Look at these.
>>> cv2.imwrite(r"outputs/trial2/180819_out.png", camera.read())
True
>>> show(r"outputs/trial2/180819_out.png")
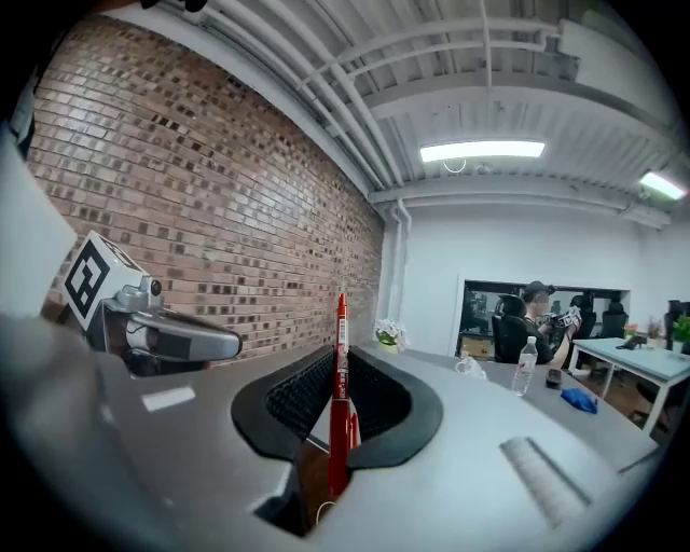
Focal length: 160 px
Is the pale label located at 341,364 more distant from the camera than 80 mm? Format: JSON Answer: {"estimate": true}
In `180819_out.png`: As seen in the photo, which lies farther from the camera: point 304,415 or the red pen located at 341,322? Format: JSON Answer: {"estimate": "red pen located at 341,322"}
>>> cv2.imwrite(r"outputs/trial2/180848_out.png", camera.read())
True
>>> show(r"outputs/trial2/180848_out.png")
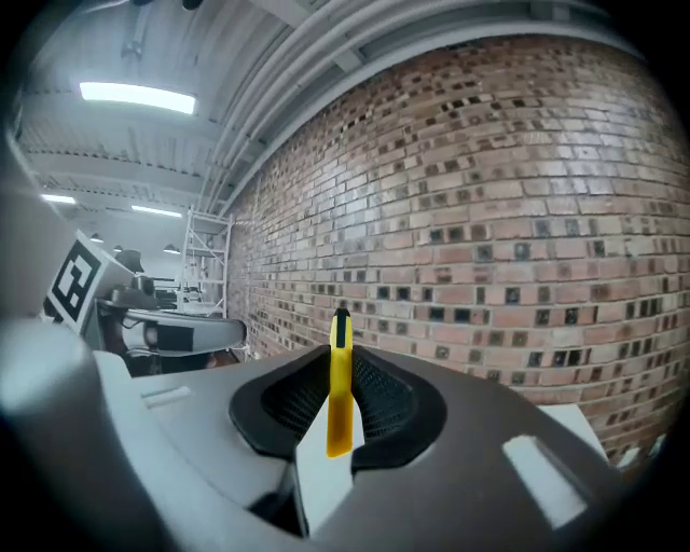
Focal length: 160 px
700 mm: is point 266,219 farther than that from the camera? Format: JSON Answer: {"estimate": true}
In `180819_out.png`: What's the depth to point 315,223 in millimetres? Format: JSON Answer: {"estimate_mm": 1405}
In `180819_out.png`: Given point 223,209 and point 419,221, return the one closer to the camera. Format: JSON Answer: {"estimate": "point 223,209"}
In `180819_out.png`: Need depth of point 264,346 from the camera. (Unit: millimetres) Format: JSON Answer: {"estimate_mm": 1027}
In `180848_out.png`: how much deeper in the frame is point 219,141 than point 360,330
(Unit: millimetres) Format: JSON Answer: {"estimate_mm": 668}
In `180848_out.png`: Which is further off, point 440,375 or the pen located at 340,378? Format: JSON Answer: {"estimate": "pen located at 340,378"}
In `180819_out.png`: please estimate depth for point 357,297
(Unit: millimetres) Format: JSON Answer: {"estimate_mm": 2153}
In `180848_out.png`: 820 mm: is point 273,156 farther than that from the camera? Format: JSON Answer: {"estimate": true}
